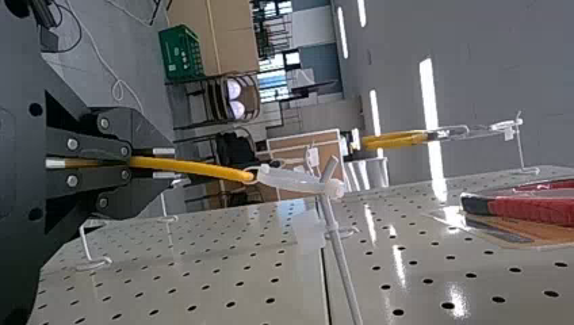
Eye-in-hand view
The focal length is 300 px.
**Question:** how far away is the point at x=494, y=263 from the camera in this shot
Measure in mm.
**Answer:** approx. 211 millimeters

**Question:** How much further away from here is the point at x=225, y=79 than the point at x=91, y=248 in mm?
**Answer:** approx. 2771 millimeters

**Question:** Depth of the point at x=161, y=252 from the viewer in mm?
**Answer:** approx. 346 millimeters

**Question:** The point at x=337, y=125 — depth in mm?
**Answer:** approx. 6447 millimeters

